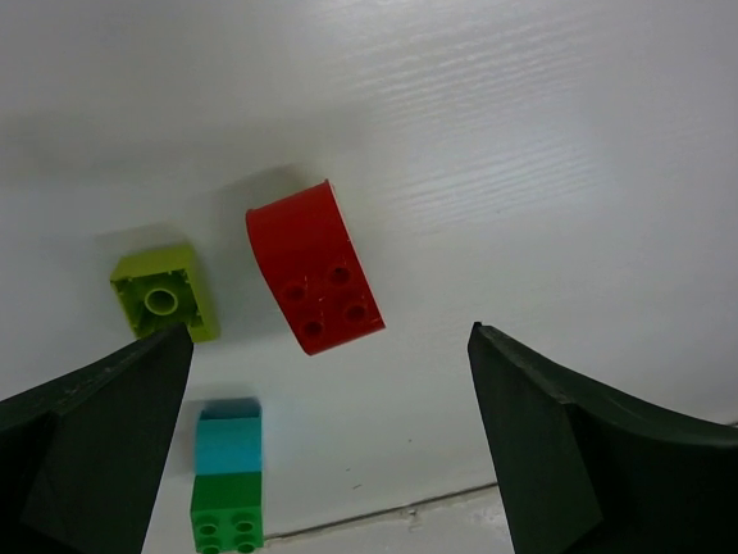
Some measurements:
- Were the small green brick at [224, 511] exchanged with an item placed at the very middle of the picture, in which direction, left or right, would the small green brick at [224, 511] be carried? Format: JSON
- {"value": "right"}
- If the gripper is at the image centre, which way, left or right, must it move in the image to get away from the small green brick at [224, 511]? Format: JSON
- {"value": "right"}
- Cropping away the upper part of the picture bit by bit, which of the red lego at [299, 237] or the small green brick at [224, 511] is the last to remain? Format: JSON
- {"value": "the small green brick"}
